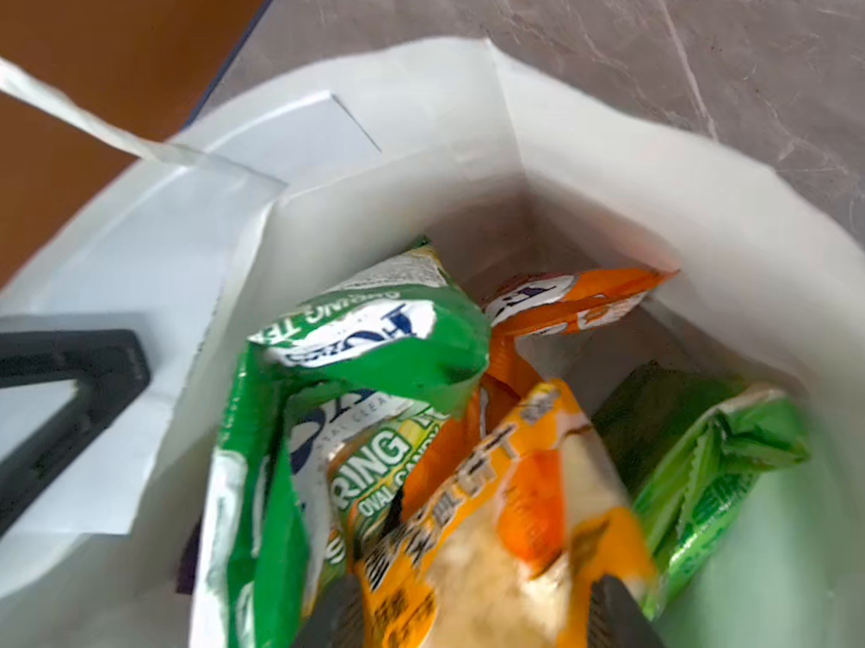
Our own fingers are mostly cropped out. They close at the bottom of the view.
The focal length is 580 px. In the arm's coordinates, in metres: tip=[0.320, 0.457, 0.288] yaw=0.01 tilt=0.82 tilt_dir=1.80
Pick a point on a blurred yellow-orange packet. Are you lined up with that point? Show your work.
Blurred yellow-orange packet: at (497, 624)
Spot straight below the gripper: (517, 579)
Offset right in the picture ≈ -0.004 m
Offset up in the picture ≈ -0.009 m
Picture right, in the arm's axes = (cos(yaw), sin(yaw)) = (cos(0.01), sin(0.01)) = (1.000, 0.010)
Picture up, in the arm's axes = (-sin(yaw), cos(yaw)) = (-0.010, 1.000)
Move = offset right × picture right + offset up × picture up = -0.004 × (1.000, 0.010) + (-0.009) × (-0.010, 1.000) = (-0.004, -0.009) m
Goal = tip + move = (0.320, 0.457) + (-0.004, -0.009) = (0.316, 0.448) m
Length of the move = √((-0.004)² + (-0.009)²) = 0.010 m
Lined up (within 0.02 m)? 0.010 < 0.02, so yes
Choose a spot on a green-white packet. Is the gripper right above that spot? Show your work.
Green-white packet: at (284, 492)
Spot straight below the gripper: (517, 579)
Offset right in the picture ≈ -0.051 m
Offset up in the picture ≈ 0.017 m
Picture right, in the arm's axes = (cos(yaw), sin(yaw)) = (cos(0.01), sin(0.01)) = (1.000, 0.010)
Picture up, in the arm's axes = (-sin(yaw), cos(yaw)) = (-0.010, 1.000)
Move = offset right × picture right + offset up × picture up = -0.051 × (1.000, 0.010) + 0.017 × (-0.010, 1.000) = (-0.051, 0.016) m
Goal = tip + move = (0.320, 0.457) + (-0.051, 0.016) = (0.269, 0.473) m
Length of the move = √((-0.051)² + 0.016²) = 0.053 m
Lined up (within 0.02 m)? 0.053 ≥ 0.02, so no
